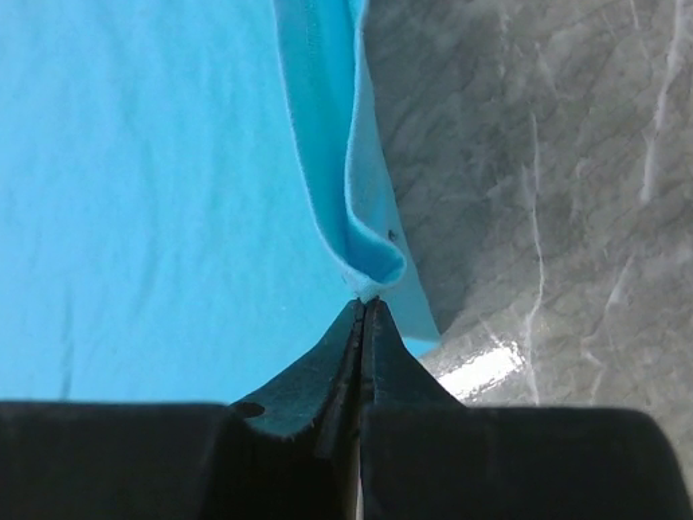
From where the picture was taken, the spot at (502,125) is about 22.1 centimeters away.
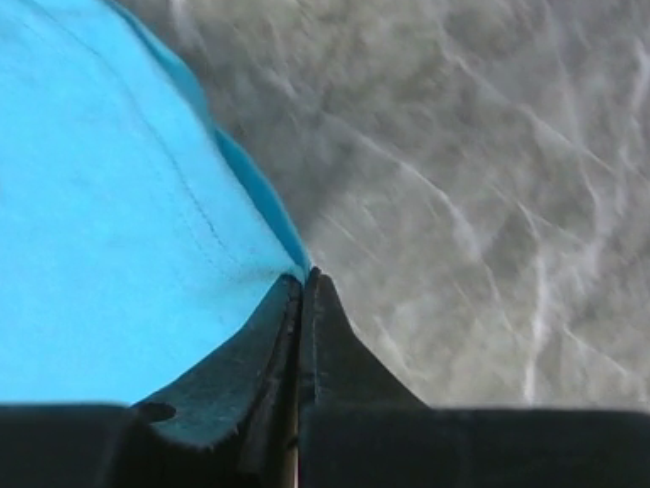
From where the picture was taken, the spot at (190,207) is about 18.4 centimeters away.
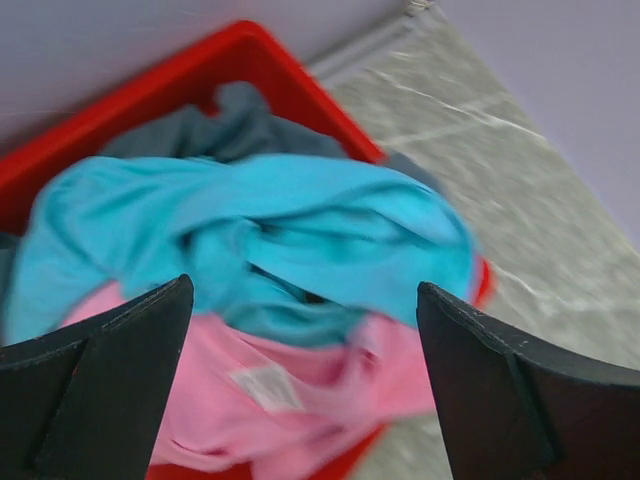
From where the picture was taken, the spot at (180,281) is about 14.0 centimeters away.
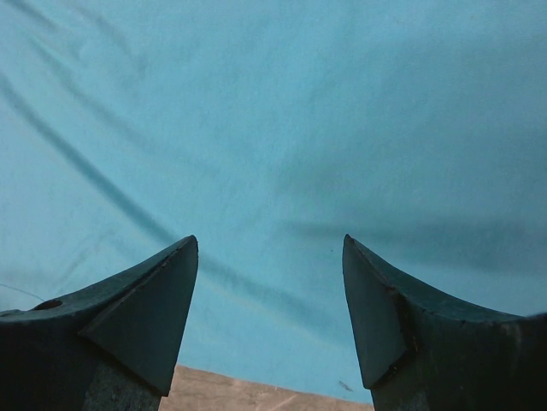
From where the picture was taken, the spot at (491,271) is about 18.3 centimeters away.
